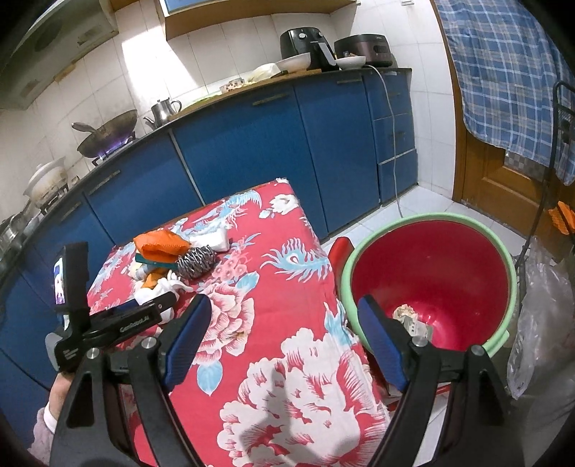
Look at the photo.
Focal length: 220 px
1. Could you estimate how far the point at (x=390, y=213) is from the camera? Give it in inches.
45.4 in
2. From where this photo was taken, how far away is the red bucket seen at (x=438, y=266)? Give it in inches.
12.9 in
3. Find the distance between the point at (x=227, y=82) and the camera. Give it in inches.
38.2 in
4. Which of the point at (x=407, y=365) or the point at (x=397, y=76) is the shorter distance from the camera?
the point at (x=407, y=365)
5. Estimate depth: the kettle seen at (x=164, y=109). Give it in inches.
32.2 in
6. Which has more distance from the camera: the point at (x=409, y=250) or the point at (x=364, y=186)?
the point at (x=364, y=186)
